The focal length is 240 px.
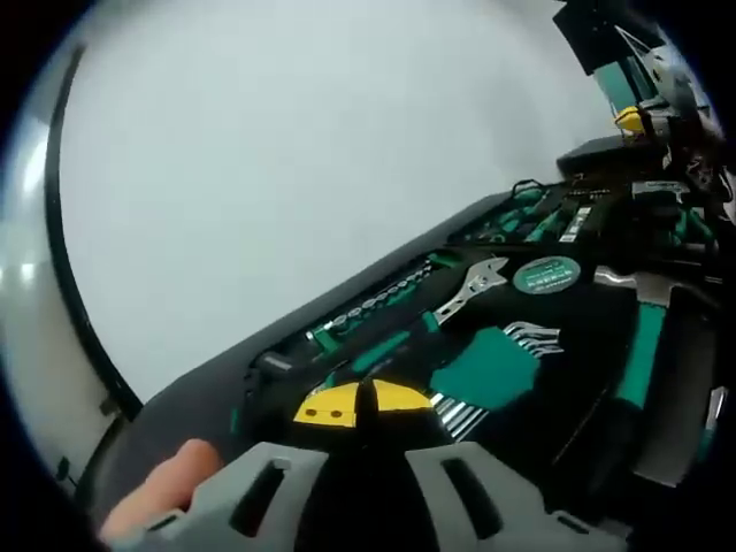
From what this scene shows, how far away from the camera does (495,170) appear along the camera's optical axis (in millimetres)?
706

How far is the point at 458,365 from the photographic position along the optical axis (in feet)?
0.387

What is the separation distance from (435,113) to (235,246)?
64.6 cm

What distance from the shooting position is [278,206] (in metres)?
0.464

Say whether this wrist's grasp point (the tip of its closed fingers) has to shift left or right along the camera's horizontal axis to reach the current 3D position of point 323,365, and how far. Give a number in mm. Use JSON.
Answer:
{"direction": "left", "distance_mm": 36}

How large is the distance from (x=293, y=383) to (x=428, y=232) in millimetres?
479

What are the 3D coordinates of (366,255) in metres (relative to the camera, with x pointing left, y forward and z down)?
(0.015, 0.553, -0.046)

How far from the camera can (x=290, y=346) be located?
0.776 ft

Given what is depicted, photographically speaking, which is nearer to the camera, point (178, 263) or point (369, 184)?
point (178, 263)

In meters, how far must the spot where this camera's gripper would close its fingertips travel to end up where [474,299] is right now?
0.094

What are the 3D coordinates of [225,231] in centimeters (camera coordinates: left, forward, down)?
(29.7, 42.5, -9.0)

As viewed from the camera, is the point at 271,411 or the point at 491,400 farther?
the point at 271,411

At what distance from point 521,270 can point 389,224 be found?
0.426m

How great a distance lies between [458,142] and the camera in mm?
631

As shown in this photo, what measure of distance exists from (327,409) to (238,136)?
1.812ft

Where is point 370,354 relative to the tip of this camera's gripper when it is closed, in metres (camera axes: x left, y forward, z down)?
(-0.001, 0.040, 0.004)

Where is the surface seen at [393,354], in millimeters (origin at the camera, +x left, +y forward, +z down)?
(-14, 154, 51)

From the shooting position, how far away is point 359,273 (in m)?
0.545

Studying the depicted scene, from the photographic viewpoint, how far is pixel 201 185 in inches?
15.33

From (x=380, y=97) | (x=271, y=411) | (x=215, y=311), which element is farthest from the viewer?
(x=380, y=97)

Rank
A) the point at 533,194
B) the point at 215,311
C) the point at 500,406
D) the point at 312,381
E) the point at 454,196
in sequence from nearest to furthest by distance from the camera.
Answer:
1. the point at 500,406
2. the point at 312,381
3. the point at 533,194
4. the point at 215,311
5. the point at 454,196

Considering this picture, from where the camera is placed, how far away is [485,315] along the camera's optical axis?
0.470 ft

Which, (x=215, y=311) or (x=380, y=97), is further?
(x=380, y=97)

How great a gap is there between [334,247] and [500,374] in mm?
461

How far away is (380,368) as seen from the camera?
0.479 ft

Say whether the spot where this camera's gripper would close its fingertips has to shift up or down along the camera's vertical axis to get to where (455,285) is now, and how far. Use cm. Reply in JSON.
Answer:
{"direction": "up", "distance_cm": 4.2}

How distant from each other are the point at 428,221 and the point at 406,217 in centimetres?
6.7
